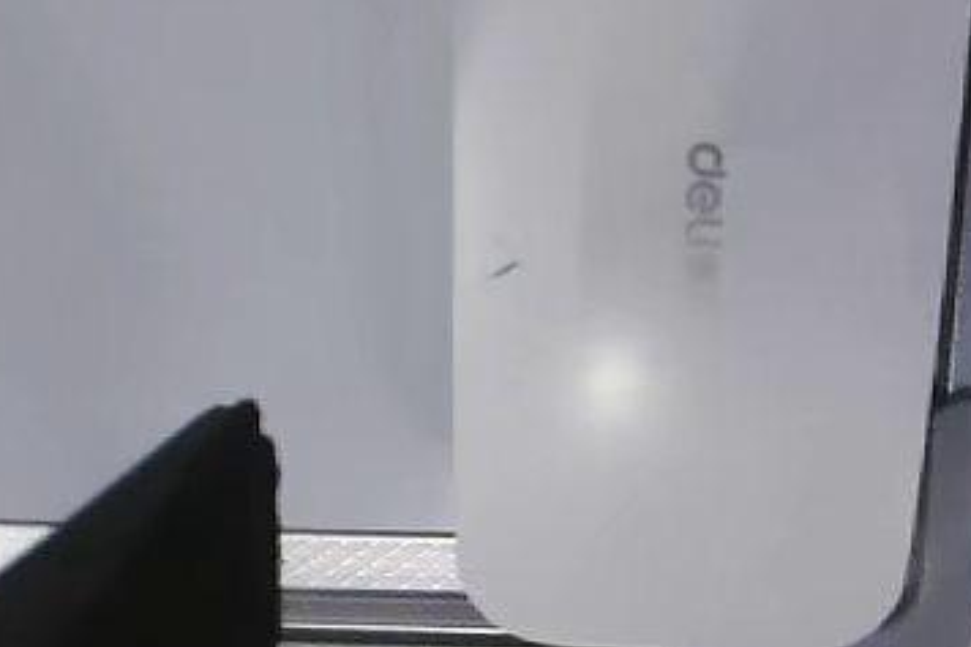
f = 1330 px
(1) which direction should the robot hand go, and how much, to face the eraser seen at (x=715, y=146) straight on
Solution: Right 0.8 cm / up 1.4 cm
(2) How much does the wrist need to advance for the fingertips to be even with the eraser seen at (x=715, y=146)?
Solution: Approximately 4.7 cm
